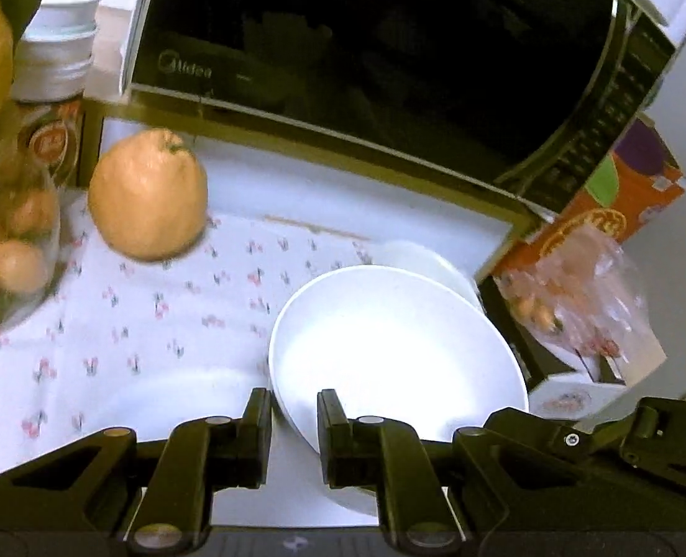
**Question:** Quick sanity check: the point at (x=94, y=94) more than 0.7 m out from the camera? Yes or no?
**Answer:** no

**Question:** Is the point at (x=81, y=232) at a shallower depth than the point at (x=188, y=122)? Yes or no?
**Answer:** yes

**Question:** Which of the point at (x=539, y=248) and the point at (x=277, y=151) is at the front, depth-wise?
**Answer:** point at (x=277, y=151)

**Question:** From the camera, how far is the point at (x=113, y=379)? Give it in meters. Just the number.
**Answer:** 0.252

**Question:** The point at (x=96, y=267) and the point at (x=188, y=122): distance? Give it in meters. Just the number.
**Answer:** 0.146

